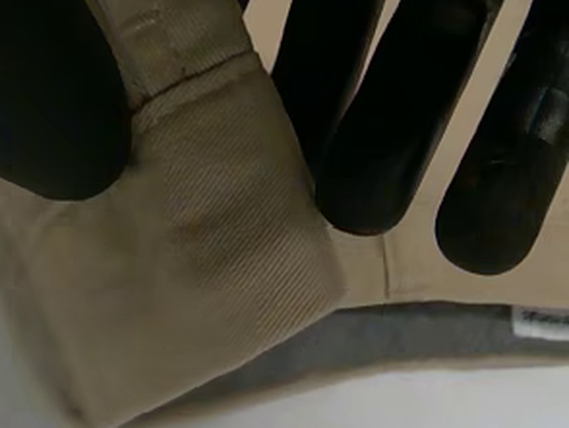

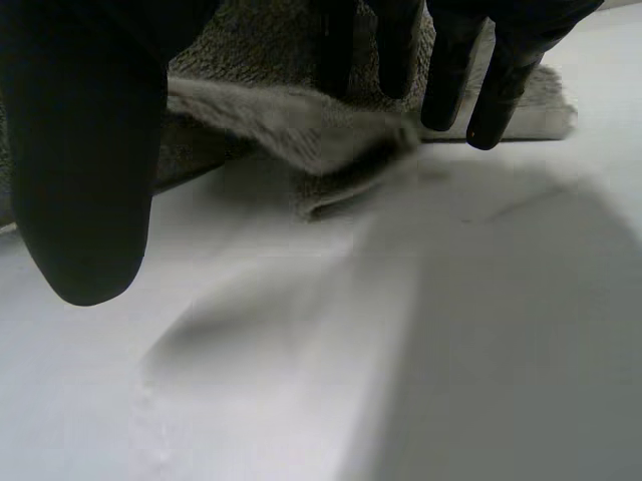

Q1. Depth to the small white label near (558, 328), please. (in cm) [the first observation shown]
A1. about 32.5 centimetres

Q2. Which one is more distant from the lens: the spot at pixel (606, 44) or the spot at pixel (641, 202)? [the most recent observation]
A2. the spot at pixel (606, 44)

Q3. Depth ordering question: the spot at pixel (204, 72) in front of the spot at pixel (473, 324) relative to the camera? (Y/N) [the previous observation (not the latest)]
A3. Y

